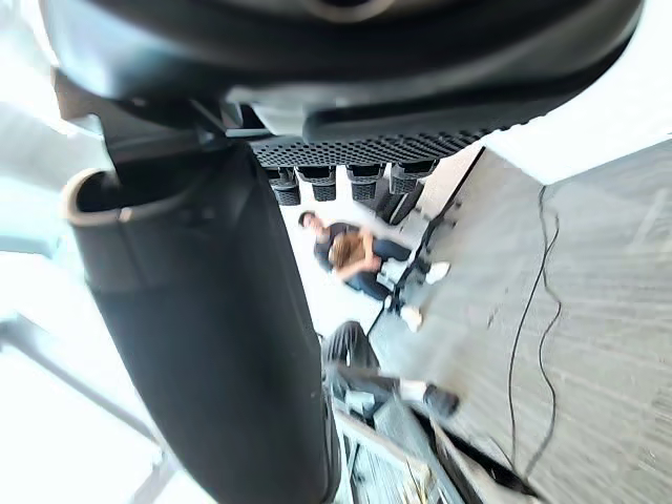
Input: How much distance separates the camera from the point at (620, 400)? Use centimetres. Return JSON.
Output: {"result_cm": 83.8}
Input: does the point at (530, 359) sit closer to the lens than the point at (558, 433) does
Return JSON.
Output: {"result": false}
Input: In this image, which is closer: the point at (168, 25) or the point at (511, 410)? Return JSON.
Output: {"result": "point at (168, 25)"}
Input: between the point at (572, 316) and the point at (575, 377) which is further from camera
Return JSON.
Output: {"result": "point at (572, 316)"}
